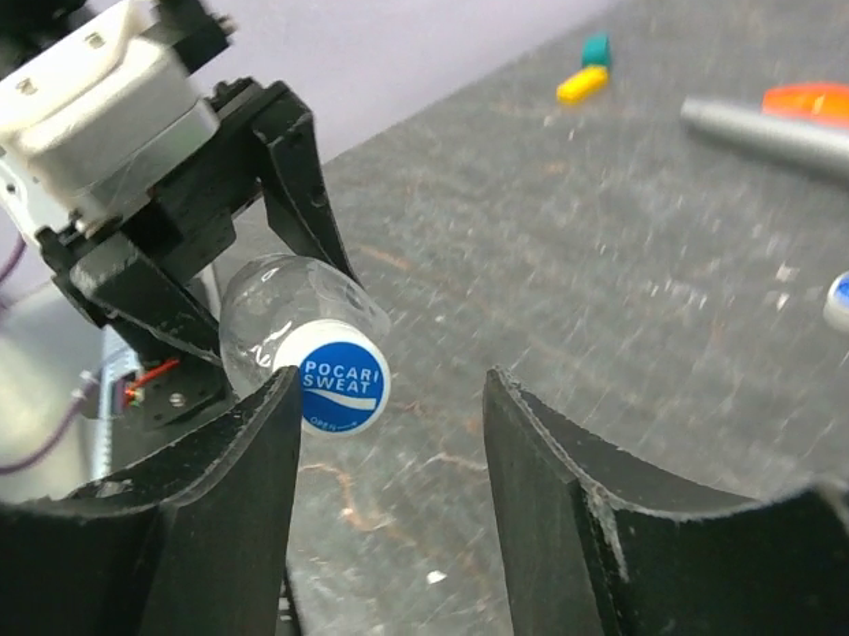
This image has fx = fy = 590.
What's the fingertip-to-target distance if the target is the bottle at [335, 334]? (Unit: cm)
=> 2.1cm.
